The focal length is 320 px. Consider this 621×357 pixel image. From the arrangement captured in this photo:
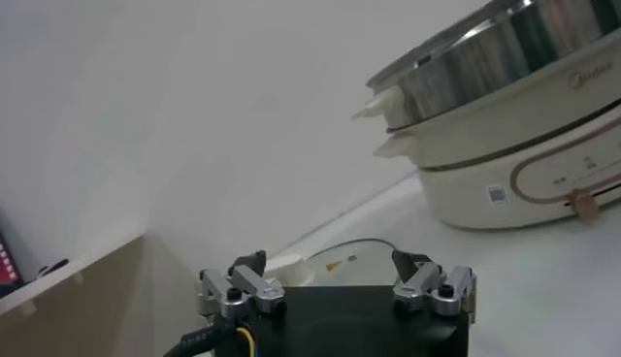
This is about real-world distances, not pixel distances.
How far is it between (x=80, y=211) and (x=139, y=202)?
0.127 metres

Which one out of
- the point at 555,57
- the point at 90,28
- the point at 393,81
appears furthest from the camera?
the point at 90,28

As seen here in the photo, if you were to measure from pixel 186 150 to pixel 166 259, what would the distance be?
251mm

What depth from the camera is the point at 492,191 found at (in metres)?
0.320

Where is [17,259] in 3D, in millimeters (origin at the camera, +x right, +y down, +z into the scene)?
(-645, 170, 689)

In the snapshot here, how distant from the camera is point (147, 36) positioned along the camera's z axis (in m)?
0.676

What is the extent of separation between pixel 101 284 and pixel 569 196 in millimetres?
852

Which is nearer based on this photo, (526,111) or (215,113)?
(526,111)

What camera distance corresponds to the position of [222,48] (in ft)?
2.288

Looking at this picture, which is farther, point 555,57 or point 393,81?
point 393,81

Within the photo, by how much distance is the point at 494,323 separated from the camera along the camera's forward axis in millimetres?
255

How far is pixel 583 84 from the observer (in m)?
0.268

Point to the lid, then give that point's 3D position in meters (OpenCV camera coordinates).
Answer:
[340, 257], at (0.043, 0.125, 0.523)

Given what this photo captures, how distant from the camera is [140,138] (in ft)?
2.274

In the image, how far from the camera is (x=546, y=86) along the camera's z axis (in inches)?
10.74

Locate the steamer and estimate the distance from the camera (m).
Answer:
(524, 146), 0.293 m

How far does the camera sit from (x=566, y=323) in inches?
8.85

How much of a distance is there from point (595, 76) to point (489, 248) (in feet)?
0.601

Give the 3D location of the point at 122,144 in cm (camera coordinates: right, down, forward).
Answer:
(-41.7, -8.1, 69.0)
